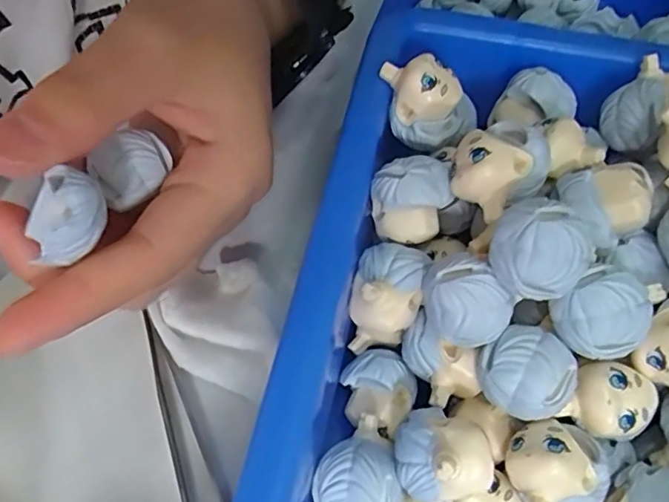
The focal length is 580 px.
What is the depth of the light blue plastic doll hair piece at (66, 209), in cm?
14.0
